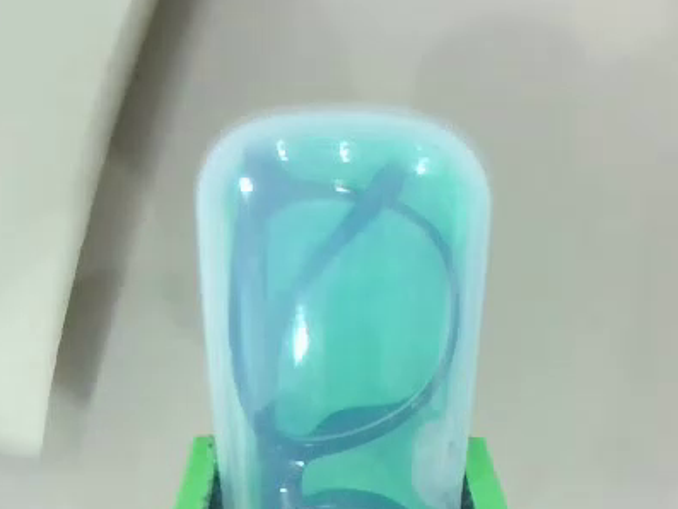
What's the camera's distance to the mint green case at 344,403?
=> 13.3 cm
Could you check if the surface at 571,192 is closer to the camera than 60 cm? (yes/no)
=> yes
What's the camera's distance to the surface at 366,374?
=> 13.3 cm
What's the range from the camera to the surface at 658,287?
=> 25.1 cm
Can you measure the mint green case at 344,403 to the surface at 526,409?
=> 15.9 cm
